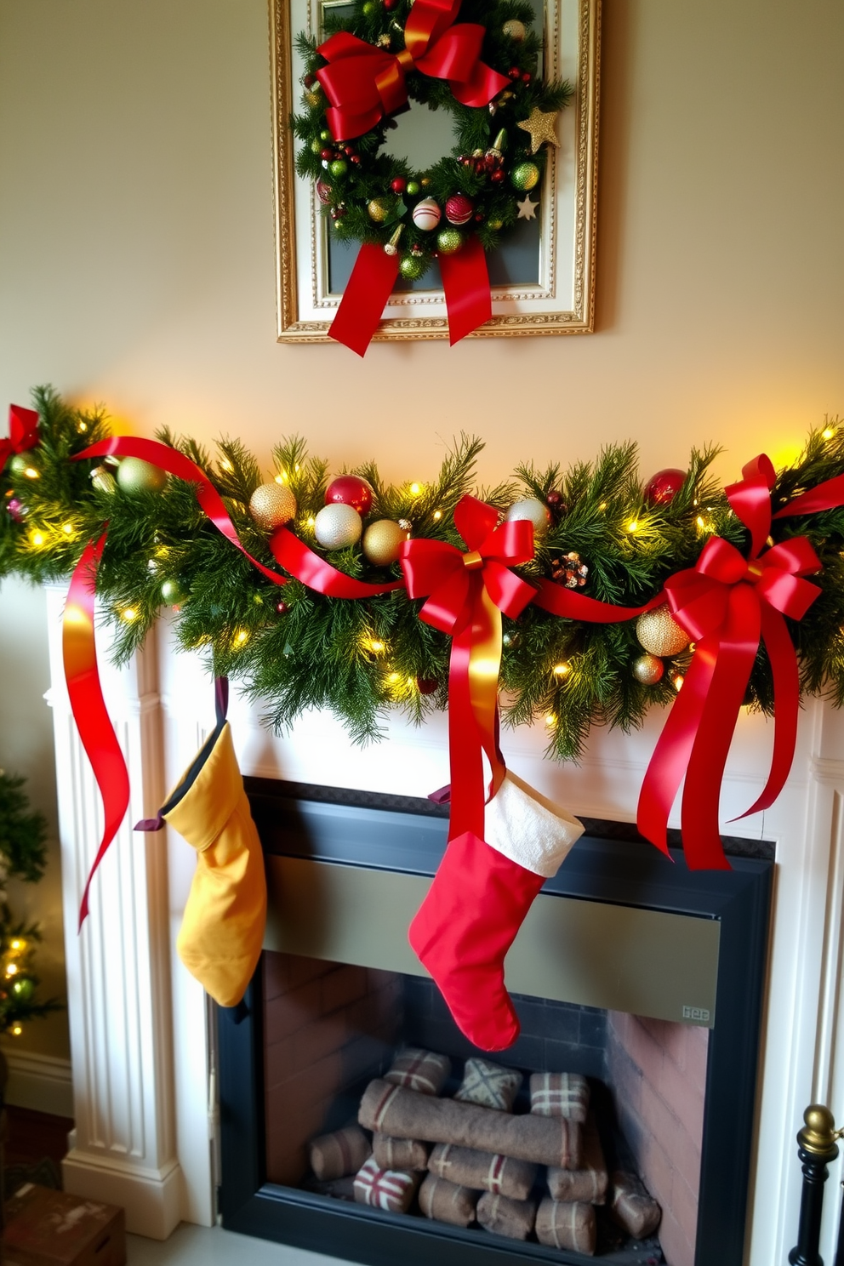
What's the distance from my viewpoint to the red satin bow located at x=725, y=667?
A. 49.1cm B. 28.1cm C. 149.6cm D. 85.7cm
C
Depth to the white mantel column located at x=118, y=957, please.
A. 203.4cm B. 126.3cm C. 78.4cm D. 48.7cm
A
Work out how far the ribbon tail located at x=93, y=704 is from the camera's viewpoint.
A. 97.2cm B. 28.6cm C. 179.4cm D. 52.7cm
C
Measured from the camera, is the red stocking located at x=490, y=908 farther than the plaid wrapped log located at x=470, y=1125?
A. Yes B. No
B
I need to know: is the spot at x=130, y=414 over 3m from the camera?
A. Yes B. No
B
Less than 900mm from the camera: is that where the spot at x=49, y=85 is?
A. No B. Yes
A
